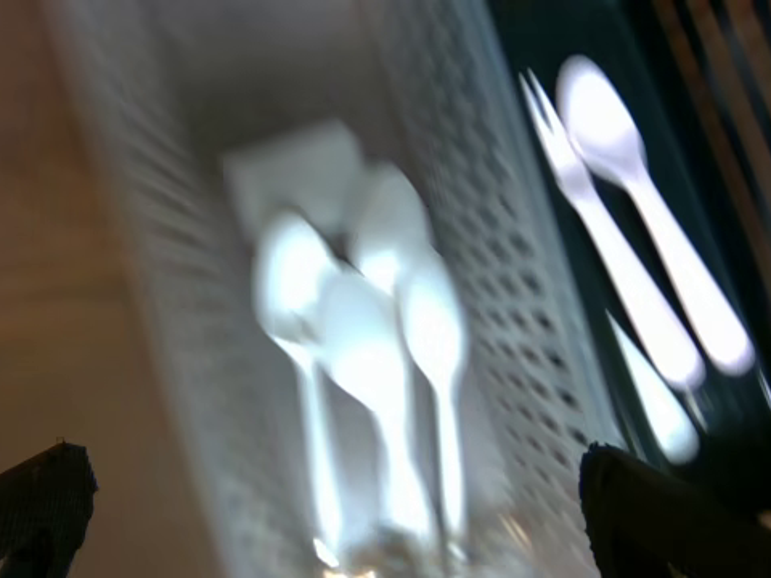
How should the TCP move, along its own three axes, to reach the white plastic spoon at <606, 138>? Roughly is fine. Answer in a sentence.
You'd move 5 in to the right, 1 in up and 7 in forward.
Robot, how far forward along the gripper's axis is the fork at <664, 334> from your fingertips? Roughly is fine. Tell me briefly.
6 in from the fingertips.
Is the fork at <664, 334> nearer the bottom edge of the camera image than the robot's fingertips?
No.
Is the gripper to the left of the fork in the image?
Yes
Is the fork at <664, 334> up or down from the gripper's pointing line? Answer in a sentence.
To aim directly at the fork at <664, 334>, the end effector must shift, in its own frame, down.
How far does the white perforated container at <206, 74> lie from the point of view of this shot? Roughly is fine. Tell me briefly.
Looks like 10 in.
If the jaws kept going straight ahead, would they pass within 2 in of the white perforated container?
No
